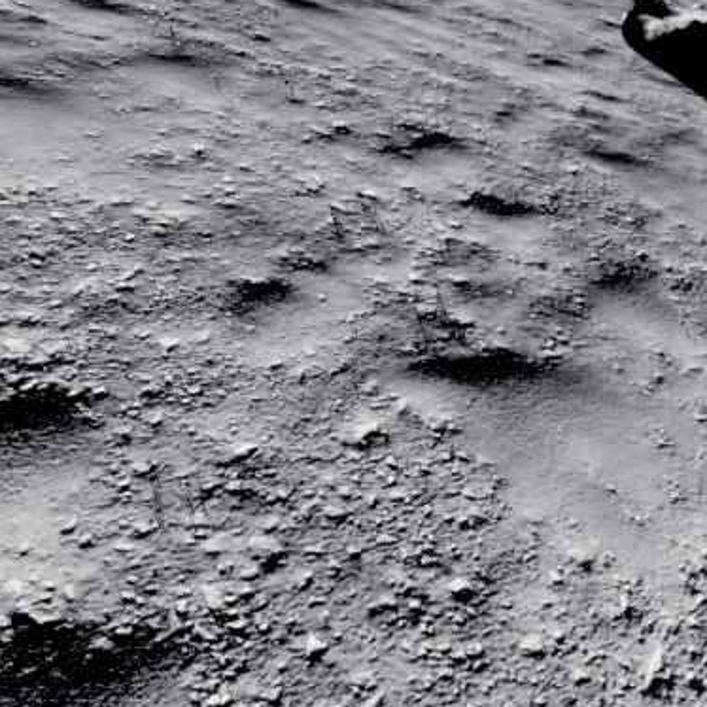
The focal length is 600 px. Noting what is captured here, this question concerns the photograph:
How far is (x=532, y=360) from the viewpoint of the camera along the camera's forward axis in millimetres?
3569

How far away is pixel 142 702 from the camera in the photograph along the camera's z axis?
2.03 meters

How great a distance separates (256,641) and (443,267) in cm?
264

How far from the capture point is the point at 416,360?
338cm

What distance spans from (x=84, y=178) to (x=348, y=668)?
3.22m

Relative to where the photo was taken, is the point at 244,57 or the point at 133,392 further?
the point at 244,57

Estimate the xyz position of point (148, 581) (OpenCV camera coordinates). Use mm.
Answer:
(-706, 811, 2305)

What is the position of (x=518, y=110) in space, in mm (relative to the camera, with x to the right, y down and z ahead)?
(1856, -2699, 6500)

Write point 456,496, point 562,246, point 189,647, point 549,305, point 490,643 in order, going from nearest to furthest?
1. point 189,647
2. point 490,643
3. point 456,496
4. point 549,305
5. point 562,246

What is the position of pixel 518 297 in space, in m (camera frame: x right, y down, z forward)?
(1.15, -0.38, 4.01)

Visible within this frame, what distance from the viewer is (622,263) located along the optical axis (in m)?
4.65

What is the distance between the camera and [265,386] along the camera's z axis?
10.00 feet

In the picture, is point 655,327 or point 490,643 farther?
point 655,327

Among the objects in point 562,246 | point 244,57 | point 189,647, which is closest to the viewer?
point 189,647

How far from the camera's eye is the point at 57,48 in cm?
514

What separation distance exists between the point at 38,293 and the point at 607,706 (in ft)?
10.2

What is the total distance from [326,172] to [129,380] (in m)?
2.38

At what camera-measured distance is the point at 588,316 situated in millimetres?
4019

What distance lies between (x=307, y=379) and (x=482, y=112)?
4.38m

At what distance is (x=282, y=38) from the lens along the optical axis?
636 cm

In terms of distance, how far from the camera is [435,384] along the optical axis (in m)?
3.27

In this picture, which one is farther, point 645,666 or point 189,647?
point 645,666

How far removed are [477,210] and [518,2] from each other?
780 centimetres
